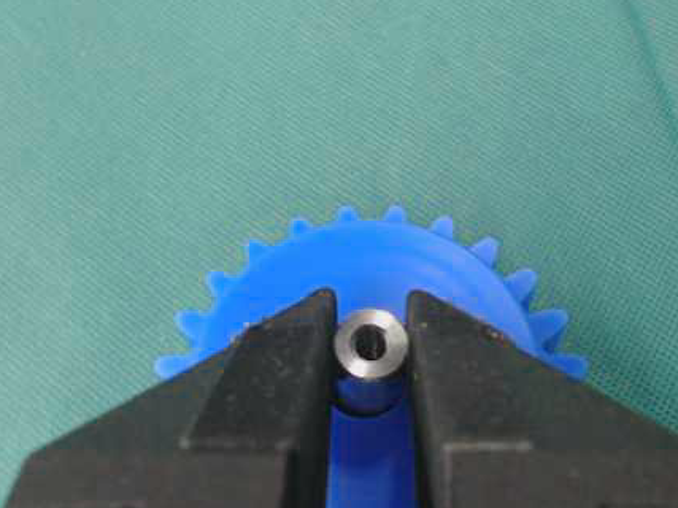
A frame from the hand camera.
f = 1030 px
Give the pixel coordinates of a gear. column 392, row 261
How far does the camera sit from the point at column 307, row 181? About 9.4 in from the camera.
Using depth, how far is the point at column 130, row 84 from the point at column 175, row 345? approx 2.7 in
